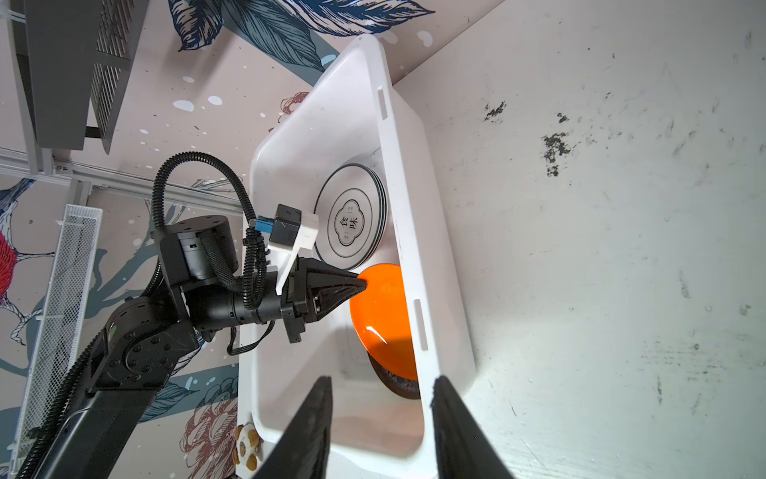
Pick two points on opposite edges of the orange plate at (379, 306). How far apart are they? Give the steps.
Physical size ≈ 13.5 cm
Opposite edges: (372, 266), (388, 369)
Apparent size = √((388 − 372)² + (369 − 266)²) = 104 px
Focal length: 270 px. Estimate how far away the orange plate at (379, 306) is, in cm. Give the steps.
Distance from the camera = focal length × physical size / apparent size = 270 × 13.5 / 104 = 35.0 cm
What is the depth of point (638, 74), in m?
0.26
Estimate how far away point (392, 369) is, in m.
0.36
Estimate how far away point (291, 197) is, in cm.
52.0
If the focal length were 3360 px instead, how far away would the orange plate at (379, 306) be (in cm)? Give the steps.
Distance from the camera = focal length × physical size / apparent size = 3360 × 13.5 / 104 = 436.2 cm
